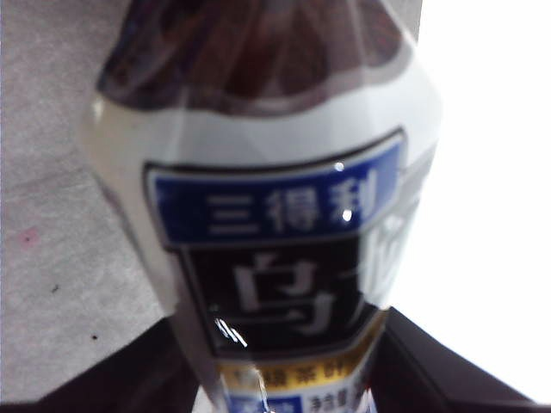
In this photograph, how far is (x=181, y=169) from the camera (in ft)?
0.54

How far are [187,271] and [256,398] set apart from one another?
1.07 inches

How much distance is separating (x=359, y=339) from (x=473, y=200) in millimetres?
621

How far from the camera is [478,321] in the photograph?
70.2 centimetres

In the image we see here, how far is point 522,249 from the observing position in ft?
2.03

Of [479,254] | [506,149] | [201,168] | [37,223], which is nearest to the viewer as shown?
[201,168]

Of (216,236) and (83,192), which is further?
(83,192)

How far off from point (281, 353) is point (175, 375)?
3.4cm

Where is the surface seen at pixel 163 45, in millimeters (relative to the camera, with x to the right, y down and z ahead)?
(-60, -81, 196)

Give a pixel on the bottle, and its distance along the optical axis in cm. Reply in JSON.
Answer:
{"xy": [275, 216], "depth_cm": 8.6}

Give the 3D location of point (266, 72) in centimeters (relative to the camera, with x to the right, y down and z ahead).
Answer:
(-0.8, -6.8, 19.8)

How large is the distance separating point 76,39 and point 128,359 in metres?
0.17

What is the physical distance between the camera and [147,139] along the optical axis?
0.17 meters

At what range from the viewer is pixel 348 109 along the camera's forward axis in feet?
1.10

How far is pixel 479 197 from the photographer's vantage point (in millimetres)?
620

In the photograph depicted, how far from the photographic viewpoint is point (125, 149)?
0.558ft

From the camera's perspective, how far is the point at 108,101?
205mm

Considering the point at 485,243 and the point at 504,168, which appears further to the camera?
the point at 485,243
